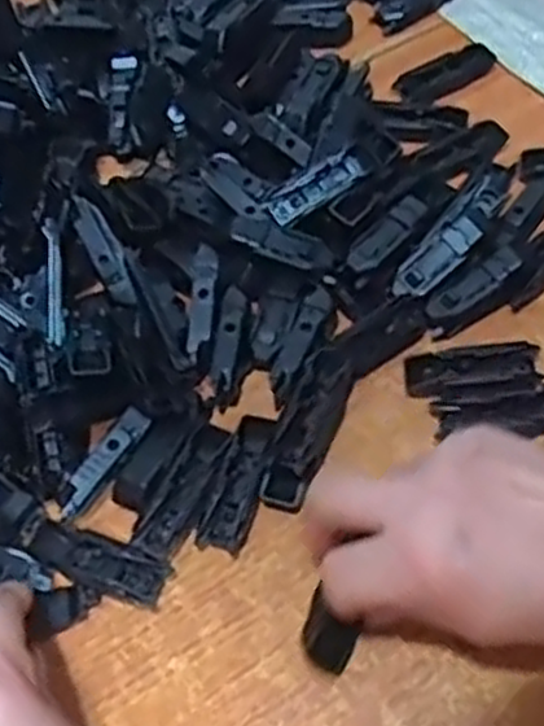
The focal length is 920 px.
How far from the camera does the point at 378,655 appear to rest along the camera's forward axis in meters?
0.393

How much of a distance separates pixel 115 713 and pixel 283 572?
9.1 centimetres

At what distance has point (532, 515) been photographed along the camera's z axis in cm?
32.0

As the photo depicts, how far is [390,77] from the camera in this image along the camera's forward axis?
1.904ft

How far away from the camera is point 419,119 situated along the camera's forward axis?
1.804 ft

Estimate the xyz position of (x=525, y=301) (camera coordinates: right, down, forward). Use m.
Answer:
(0.133, -0.032, 0.473)

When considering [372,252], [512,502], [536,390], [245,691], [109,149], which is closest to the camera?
[512,502]

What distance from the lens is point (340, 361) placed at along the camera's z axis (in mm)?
454

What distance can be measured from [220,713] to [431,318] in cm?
21.5

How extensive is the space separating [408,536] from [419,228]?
0.210 metres

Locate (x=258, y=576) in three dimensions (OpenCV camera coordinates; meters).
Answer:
(-0.006, 0.096, 0.420)

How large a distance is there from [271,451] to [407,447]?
0.065m

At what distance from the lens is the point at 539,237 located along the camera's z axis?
48.8 centimetres

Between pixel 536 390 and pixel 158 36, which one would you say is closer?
pixel 536 390

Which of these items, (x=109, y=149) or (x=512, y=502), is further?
(x=109, y=149)

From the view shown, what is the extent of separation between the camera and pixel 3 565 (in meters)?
0.425

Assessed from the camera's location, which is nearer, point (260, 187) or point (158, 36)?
point (260, 187)

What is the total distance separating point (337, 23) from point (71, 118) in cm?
18.4

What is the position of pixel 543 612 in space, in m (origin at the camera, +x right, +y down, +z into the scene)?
(0.094, 0.086, 0.315)

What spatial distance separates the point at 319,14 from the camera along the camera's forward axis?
0.596 m

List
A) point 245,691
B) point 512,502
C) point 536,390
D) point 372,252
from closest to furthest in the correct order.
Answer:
point 512,502 < point 245,691 < point 536,390 < point 372,252

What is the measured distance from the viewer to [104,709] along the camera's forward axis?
39.7 centimetres

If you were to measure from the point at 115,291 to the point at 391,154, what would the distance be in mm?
170
